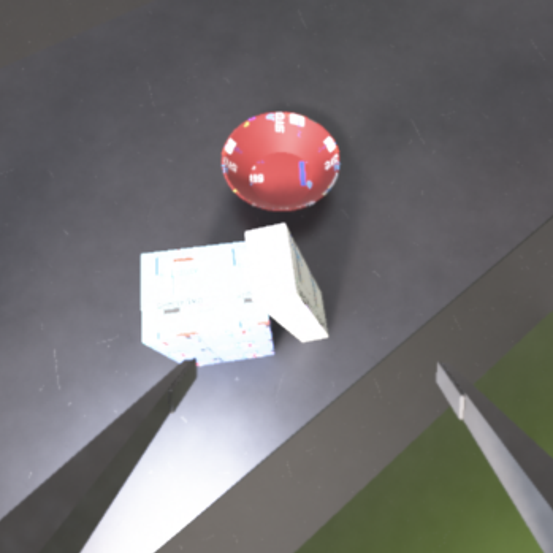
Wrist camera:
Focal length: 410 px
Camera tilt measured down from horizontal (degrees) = 71
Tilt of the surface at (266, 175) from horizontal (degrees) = 0
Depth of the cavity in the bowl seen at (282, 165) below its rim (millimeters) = 42
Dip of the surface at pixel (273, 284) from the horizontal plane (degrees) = 12
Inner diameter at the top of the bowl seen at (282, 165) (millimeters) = 137
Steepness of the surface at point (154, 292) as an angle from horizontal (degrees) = 0
